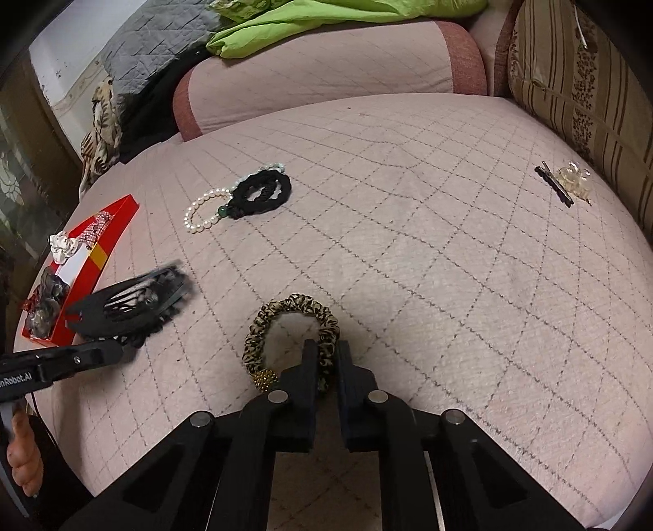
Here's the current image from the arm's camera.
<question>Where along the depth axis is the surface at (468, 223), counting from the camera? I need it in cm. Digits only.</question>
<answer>16</answer>
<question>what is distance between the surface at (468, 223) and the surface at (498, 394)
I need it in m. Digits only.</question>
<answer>0.12</answer>
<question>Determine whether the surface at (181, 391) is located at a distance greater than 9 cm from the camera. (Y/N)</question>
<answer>Y.</answer>
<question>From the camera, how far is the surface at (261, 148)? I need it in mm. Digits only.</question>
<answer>312</answer>
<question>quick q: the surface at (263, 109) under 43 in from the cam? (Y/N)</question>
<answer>Y.</answer>
